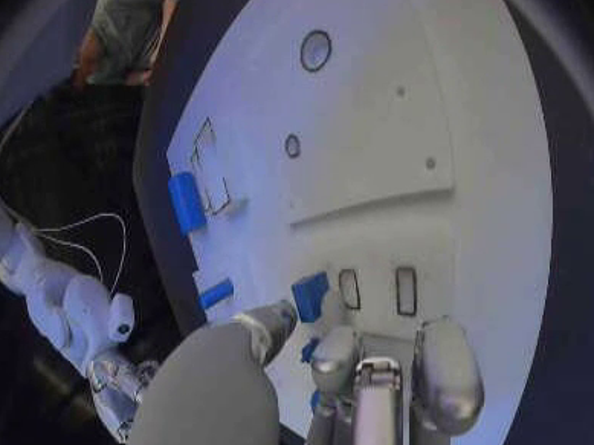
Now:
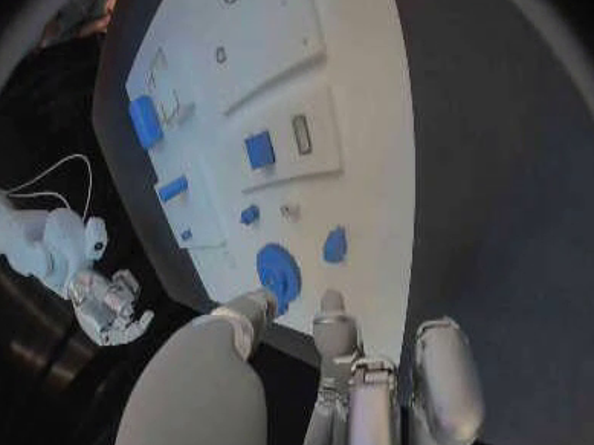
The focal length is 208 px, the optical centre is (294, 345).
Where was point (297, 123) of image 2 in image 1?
[400, 274]
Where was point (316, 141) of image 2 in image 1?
[424, 304]
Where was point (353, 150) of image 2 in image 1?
[466, 322]
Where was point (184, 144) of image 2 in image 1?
[232, 245]
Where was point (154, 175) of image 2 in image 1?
[194, 263]
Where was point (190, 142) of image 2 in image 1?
[240, 246]
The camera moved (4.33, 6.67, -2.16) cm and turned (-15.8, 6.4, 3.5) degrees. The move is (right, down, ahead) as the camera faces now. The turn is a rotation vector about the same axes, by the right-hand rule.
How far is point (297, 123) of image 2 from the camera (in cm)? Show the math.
Same point in image 1: (400, 274)
Lens distortion: too large to triangulate
Depth by eye ≈ 11.9 cm
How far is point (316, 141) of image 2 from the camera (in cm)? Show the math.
Same point in image 1: (424, 304)
Lens distortion: too large to triangulate
Depth by eye ≈ 12.2 cm
